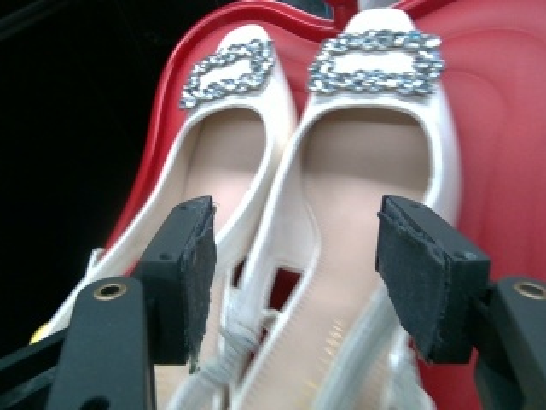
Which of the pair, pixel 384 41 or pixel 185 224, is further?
pixel 384 41

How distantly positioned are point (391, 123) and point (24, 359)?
0.17m

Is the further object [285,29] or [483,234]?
[285,29]

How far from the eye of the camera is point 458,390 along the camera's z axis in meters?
0.16

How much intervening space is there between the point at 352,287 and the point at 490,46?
0.467 feet

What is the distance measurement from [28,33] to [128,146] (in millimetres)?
437

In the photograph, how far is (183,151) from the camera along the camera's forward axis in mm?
207

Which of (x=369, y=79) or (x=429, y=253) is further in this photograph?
(x=369, y=79)

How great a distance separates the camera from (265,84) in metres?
0.19

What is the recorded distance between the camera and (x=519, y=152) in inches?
6.83

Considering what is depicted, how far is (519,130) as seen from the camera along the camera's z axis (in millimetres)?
176

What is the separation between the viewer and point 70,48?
1.07 meters

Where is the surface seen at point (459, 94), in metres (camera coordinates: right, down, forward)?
(0.096, -0.056, 0.191)

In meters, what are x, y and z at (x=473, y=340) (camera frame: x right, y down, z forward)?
(0.039, 0.027, 0.073)

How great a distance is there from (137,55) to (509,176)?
4.248 ft

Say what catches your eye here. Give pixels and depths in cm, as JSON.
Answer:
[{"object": "red moulded shelf", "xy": [536, 128], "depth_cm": 17.3}]

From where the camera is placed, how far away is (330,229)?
18.5cm

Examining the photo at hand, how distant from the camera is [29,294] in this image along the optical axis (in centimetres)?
114.9
